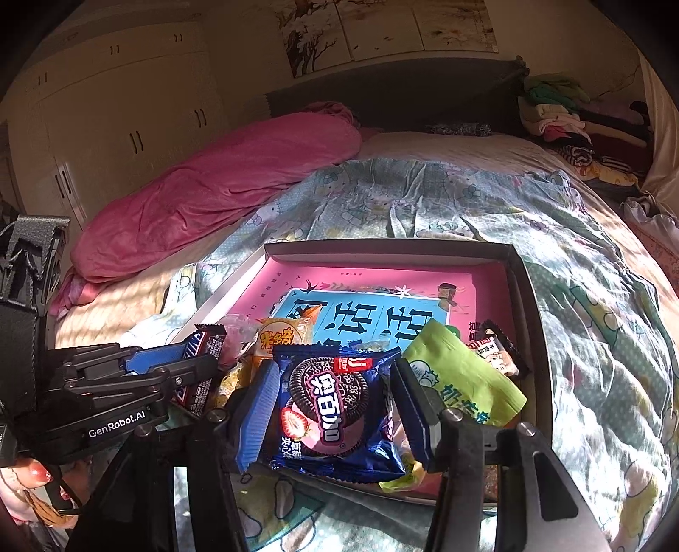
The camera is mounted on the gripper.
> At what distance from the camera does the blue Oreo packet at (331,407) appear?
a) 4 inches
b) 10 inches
a) 4 inches
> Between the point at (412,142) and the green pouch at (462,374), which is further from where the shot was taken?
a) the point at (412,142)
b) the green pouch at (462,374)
a) the point at (412,142)
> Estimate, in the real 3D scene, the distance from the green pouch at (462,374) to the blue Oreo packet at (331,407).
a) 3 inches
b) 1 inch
a) 3 inches
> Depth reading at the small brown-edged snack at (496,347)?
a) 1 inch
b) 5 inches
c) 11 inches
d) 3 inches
b) 5 inches
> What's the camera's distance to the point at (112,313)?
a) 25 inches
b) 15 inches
b) 15 inches
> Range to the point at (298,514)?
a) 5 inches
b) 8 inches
a) 5 inches
